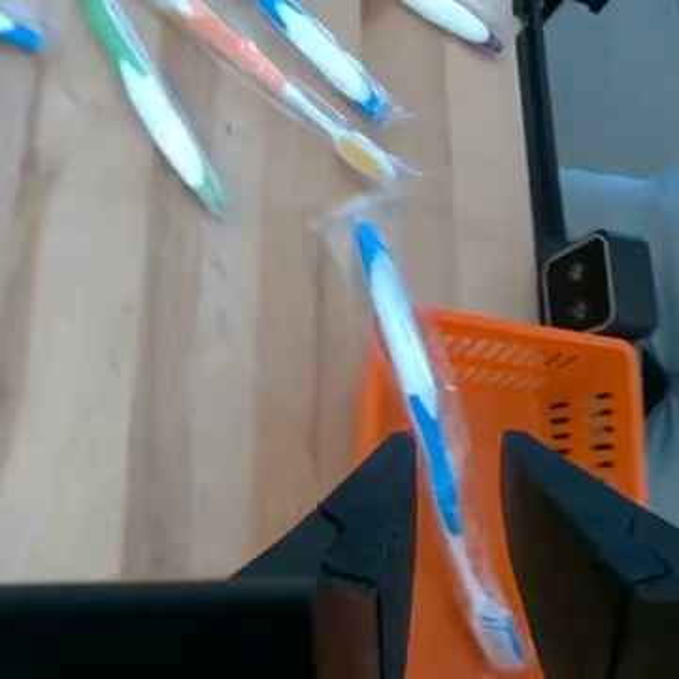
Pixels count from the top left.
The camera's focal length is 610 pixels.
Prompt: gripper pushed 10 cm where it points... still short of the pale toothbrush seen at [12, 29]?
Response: yes

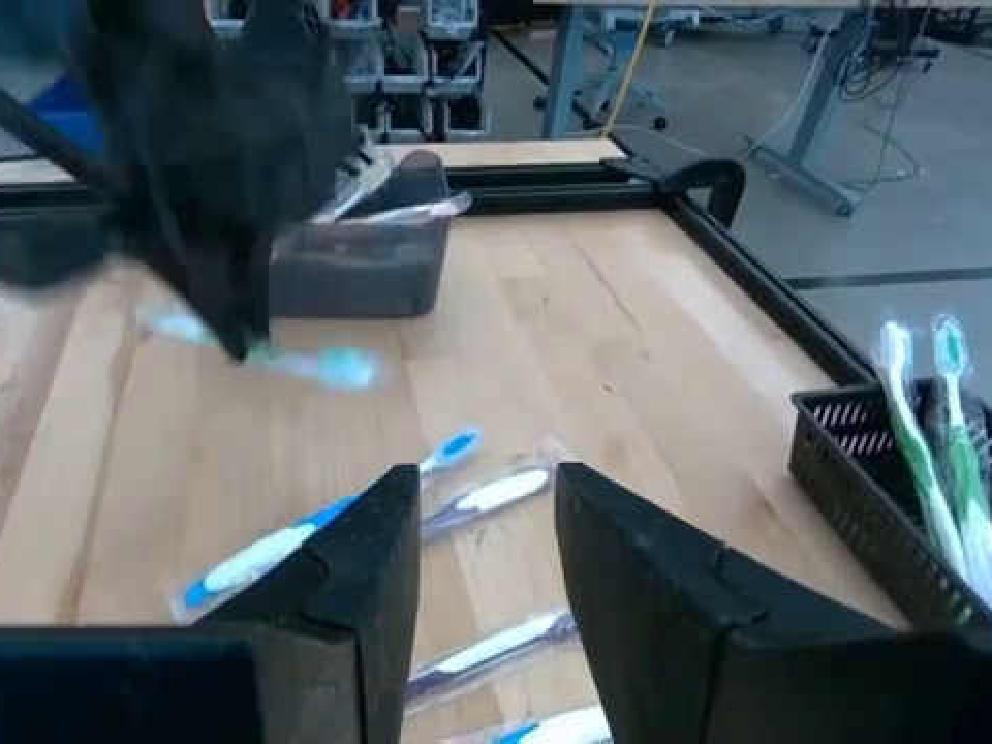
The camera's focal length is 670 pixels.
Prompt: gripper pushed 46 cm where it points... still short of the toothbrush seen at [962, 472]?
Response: no

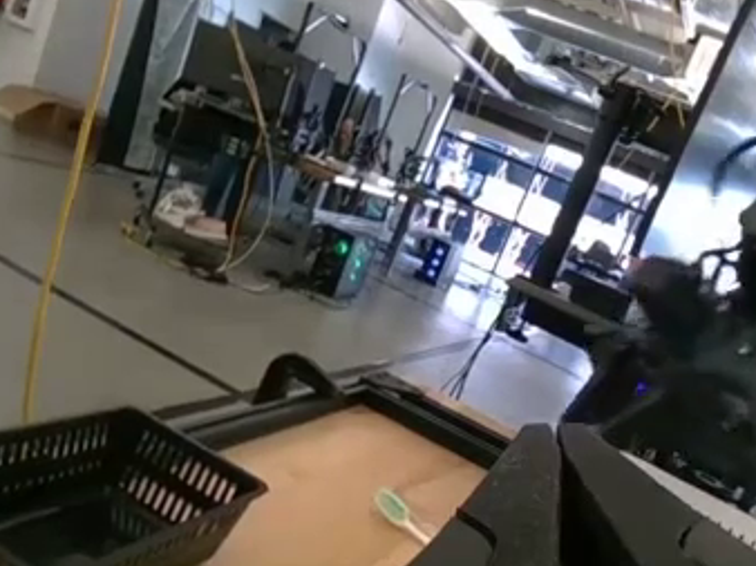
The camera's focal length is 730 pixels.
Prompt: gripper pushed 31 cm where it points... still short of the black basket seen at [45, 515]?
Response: no

